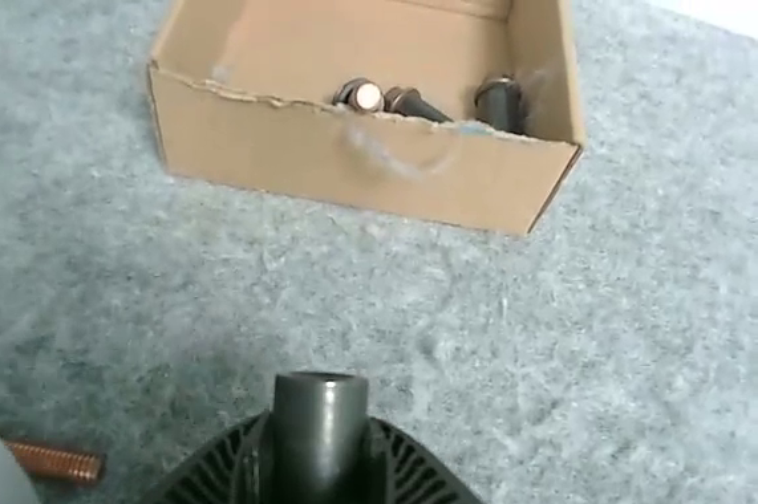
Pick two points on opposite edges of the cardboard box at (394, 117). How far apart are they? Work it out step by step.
True size ≈ 15.1 cm
Edges: (154, 117), (580, 117)
Apparent size = 580 - 154 = 426 px
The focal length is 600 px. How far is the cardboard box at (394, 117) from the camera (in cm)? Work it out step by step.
Depth = focal length * true size / apparent size = 600 * 15.1 / 426 = 21.3 cm
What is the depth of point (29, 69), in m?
0.261
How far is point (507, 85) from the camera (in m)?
0.266
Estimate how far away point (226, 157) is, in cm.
22.6
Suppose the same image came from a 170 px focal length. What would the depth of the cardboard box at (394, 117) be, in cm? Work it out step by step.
Depth = focal length * true size / apparent size = 170 * 15.1 / 426 = 6.0 cm
